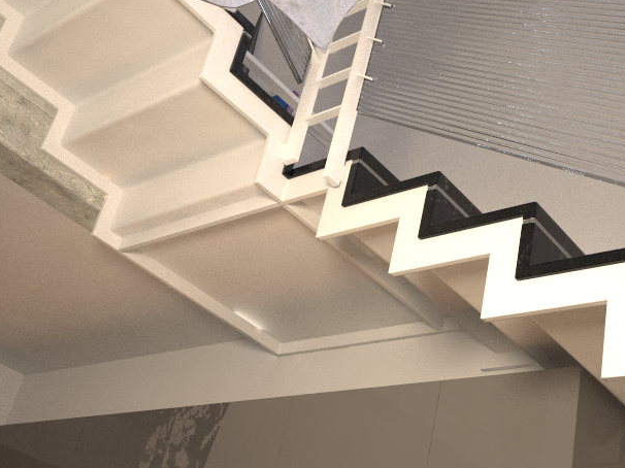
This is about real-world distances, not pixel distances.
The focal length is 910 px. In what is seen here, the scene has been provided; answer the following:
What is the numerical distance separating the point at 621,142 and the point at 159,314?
253 cm

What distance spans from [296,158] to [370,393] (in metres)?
0.77

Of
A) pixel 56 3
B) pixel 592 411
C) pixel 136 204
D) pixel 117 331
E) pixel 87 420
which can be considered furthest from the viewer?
pixel 117 331

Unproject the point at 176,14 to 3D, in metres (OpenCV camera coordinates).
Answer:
(-0.40, -0.65, 2.74)

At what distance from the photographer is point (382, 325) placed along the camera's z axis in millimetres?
3440

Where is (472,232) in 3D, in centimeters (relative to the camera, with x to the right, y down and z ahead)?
(38, 0, 215)

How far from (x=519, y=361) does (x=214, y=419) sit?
3.65 feet

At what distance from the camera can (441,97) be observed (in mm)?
2407

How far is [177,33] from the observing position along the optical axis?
110 inches

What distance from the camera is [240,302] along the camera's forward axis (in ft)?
11.6

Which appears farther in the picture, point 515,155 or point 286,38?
point 286,38

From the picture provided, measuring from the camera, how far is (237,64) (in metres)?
2.70

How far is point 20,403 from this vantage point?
5061mm

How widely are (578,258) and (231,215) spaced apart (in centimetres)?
129

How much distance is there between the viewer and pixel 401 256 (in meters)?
2.27

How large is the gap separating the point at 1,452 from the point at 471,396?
2.52m

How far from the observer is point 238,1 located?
0.83m

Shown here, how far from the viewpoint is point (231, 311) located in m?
3.63

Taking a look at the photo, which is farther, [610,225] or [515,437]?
[610,225]

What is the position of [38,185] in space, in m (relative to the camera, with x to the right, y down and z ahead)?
(-0.96, -0.17, 3.23)

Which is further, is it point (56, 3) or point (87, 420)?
point (87, 420)

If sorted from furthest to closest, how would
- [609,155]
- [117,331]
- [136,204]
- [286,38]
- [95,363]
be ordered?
[95,363]
[117,331]
[136,204]
[286,38]
[609,155]

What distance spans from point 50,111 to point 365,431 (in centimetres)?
155
